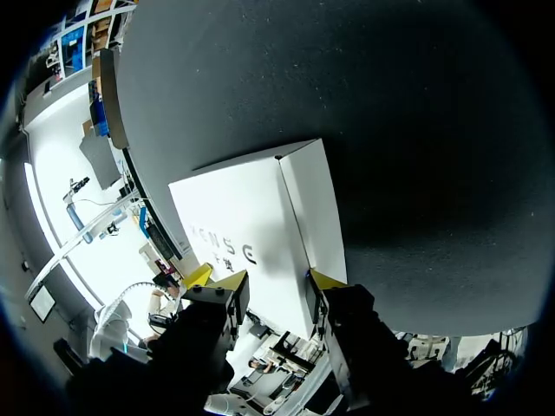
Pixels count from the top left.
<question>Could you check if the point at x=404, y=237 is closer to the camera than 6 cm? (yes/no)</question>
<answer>No.</answer>
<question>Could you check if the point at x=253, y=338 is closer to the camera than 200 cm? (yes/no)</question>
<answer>No.</answer>
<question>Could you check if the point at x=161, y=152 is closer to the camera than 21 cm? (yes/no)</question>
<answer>No.</answer>
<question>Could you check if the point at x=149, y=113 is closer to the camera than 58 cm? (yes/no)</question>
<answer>Yes.</answer>
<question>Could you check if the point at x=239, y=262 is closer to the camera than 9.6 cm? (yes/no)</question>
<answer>No.</answer>
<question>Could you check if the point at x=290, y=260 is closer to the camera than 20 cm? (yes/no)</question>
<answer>Yes.</answer>
